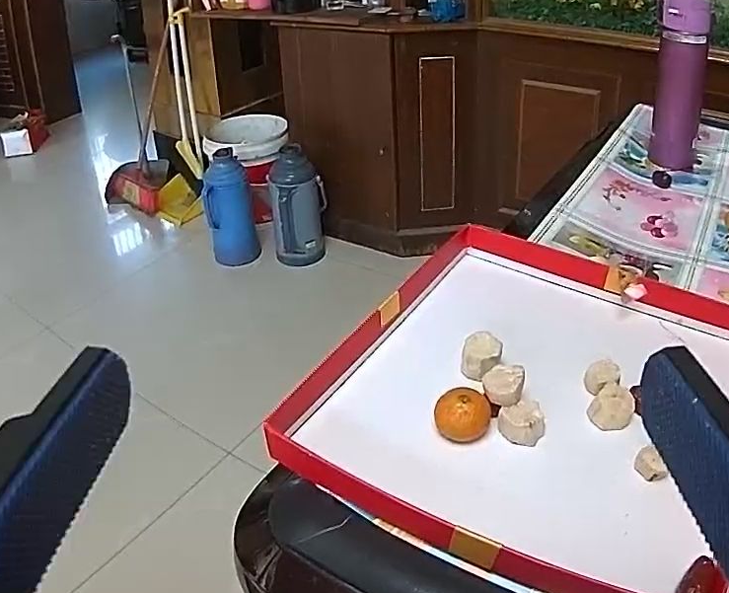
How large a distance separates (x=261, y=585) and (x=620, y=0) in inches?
60.18

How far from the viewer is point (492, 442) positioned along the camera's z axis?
35.2 cm

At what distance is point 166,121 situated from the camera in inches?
87.94

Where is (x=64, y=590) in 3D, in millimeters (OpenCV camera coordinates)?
(-570, 597, 978)

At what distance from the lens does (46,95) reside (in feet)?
10.23

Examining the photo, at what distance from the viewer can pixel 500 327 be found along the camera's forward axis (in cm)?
43.6

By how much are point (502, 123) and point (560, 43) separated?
0.30 m

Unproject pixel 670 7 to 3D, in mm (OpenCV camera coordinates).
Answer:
(351, -315, 569)

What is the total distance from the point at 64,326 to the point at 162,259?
43.3 cm

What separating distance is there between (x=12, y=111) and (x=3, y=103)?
0.14 metres

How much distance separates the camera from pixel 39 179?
2.55m

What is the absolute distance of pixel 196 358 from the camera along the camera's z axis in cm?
154.8

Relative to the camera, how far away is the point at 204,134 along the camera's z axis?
2.05 m

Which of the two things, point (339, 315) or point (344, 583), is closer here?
point (344, 583)

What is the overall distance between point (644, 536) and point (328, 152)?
5.549 feet

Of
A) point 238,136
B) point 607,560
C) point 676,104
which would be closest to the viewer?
point 607,560

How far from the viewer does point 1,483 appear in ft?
0.23

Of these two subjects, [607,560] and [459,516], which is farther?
[459,516]

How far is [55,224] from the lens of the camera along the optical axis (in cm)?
217.0

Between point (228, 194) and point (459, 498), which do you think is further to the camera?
point (228, 194)

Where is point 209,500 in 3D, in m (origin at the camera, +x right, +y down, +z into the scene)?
(-0.317, 0.433, 1.188)

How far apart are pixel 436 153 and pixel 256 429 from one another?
945mm

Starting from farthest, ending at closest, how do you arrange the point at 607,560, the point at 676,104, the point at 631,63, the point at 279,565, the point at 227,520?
the point at 631,63 > the point at 227,520 > the point at 676,104 > the point at 279,565 > the point at 607,560
